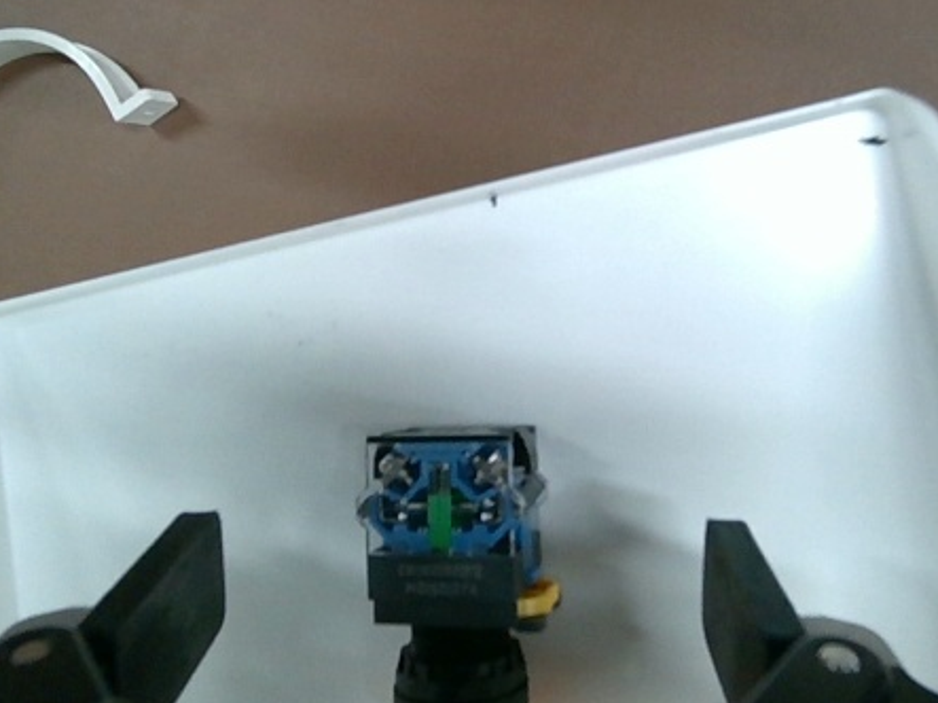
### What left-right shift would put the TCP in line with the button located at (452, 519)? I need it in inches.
left 0.2 inches

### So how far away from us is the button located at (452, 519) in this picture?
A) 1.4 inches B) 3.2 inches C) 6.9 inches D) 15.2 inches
C

